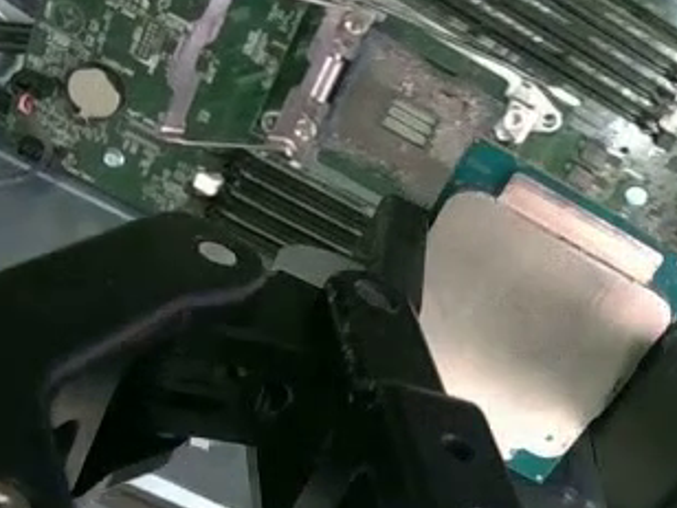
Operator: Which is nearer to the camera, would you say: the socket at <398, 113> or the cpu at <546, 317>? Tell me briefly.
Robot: The cpu is in front.
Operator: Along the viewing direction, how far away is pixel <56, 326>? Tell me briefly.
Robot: Looks like 0.089 m.
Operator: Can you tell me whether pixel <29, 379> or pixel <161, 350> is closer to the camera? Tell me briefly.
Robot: Pixel <29, 379> is closer to the camera.
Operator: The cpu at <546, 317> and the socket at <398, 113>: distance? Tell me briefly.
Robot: approx 0.216 m
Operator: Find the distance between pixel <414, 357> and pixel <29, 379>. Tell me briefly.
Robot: Roughly 0.043 m in a straight line.
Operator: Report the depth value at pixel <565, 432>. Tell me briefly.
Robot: The depth is 0.153 m.
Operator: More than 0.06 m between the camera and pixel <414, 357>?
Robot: Yes.
